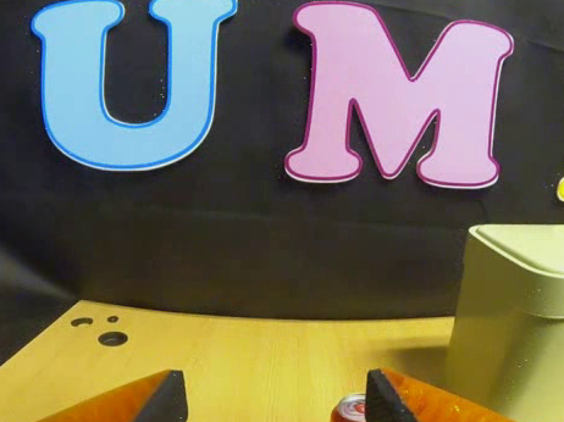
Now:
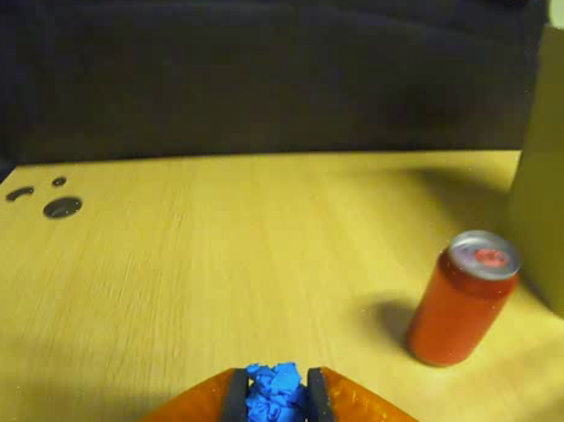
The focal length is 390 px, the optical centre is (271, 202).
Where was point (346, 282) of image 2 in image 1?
[298, 415]
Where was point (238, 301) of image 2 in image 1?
[218, 419]
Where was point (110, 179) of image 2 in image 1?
[151, 324]
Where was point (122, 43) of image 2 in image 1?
[165, 232]
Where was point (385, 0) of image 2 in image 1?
[358, 210]
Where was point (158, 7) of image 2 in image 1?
[189, 210]
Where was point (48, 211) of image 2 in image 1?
[101, 339]
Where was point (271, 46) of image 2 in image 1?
[270, 242]
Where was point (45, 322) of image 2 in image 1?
hidden
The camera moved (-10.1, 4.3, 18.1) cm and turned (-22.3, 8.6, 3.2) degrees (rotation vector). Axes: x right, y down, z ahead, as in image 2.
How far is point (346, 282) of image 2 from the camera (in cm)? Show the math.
Match in image 1: (298, 415)
Lens distortion: too large to triangulate
Depth by eye ≈ 36.6 cm
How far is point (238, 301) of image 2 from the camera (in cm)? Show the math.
Match in image 1: (218, 419)
Lens distortion: too large to triangulate
Depth by eye ≈ 33.7 cm
